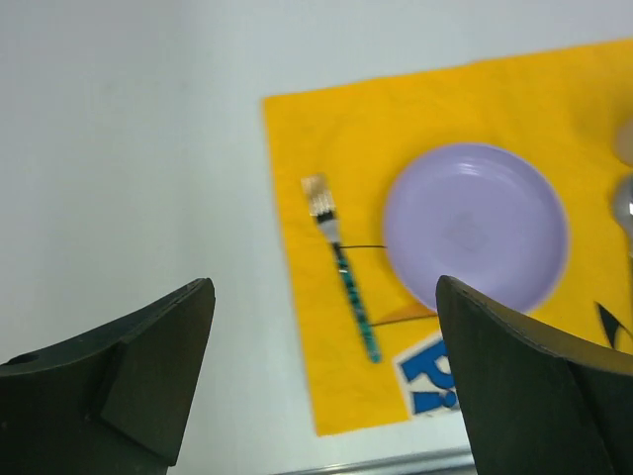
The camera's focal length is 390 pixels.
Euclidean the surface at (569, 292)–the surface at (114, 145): 54.9 cm
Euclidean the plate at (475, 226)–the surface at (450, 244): 3.6 cm
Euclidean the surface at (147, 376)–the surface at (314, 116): 41.0 cm
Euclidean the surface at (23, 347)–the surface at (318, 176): 37.2 cm
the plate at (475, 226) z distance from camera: 43.6 cm
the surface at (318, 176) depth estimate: 44.8 cm
